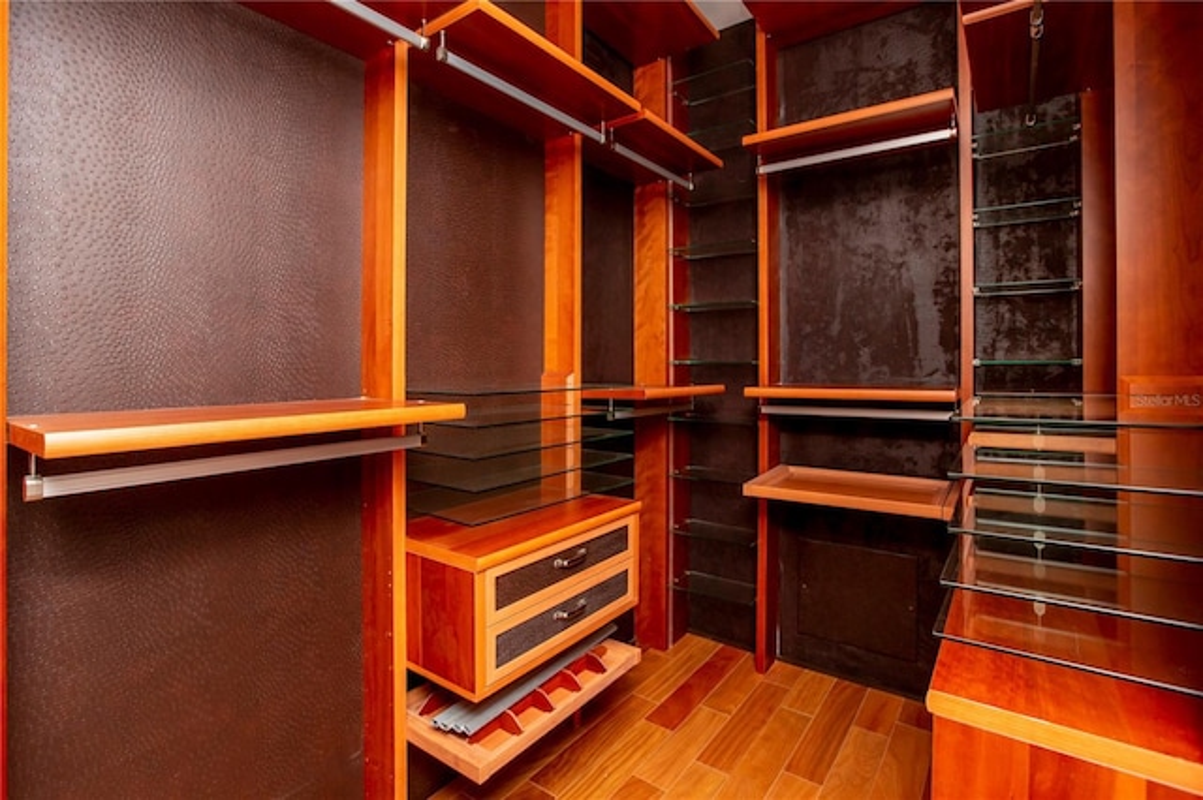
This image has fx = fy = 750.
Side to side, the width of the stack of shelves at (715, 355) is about thirty-three centimetres.
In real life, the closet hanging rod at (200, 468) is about sixty-seven centimetres long.
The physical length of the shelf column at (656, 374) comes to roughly two hundred twenty-one centimetres.
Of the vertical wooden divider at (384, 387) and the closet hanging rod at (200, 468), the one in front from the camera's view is the closet hanging rod.
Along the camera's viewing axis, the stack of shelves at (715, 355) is two hundred eighty-nine centimetres out.
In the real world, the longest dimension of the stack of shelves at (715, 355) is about two hundred thirty-four centimetres.
